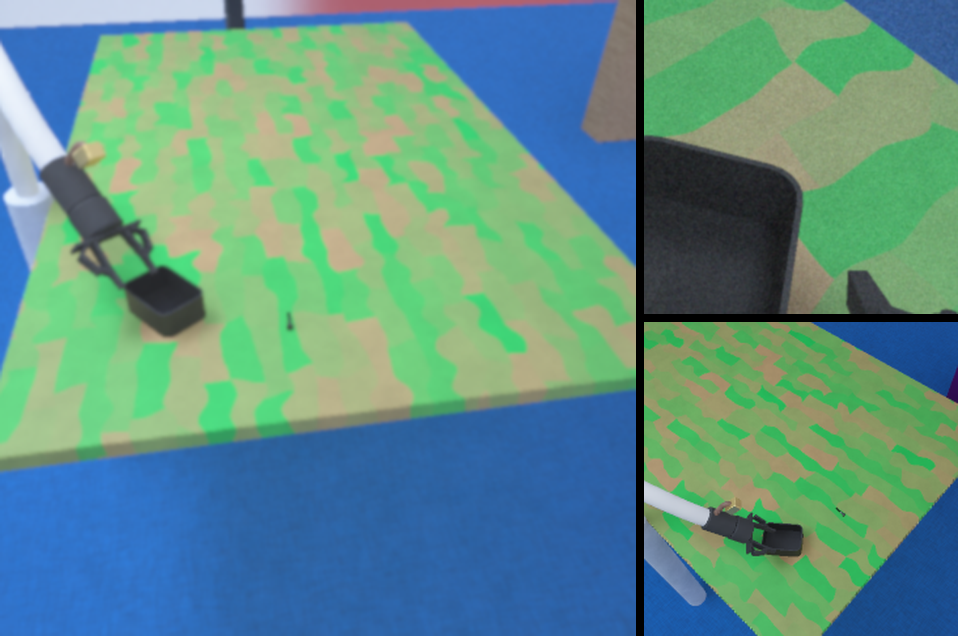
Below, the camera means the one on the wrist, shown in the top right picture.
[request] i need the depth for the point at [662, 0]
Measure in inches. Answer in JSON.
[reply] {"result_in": 14.5}
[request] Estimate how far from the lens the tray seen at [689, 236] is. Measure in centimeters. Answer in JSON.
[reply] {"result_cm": 25.3}
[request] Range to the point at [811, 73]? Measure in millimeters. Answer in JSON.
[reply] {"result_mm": 355}
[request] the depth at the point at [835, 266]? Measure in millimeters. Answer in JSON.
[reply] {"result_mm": 265}
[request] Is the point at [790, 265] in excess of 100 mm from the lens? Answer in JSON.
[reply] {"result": true}
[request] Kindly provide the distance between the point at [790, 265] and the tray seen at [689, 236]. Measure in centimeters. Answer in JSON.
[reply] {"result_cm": 6.7}
